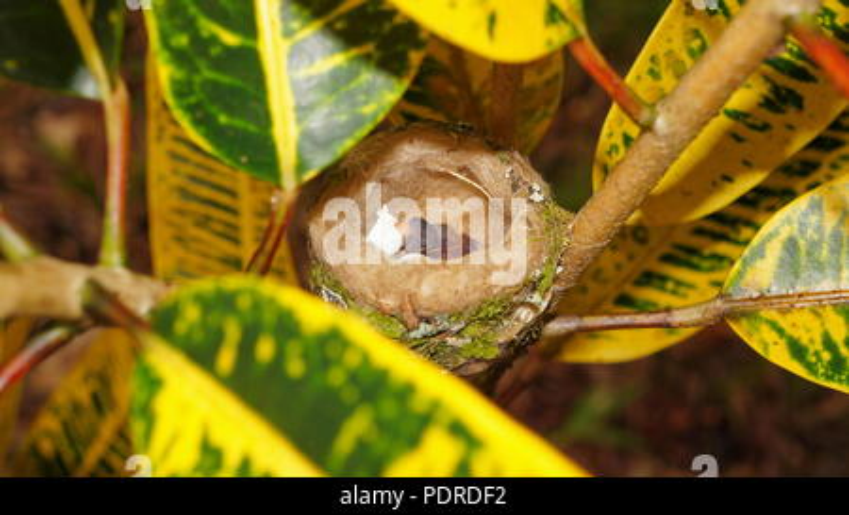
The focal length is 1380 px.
Is the croton leaf at 306,397 or is the thin twig at 612,82 the farther one from the camera?
the thin twig

Before I go further, how long is the thin twig at 612,82 in mm?
It's about 18 mm long.

How much jaw opening does the plant stem at 116,176 require in mm?
Something like 4 mm.

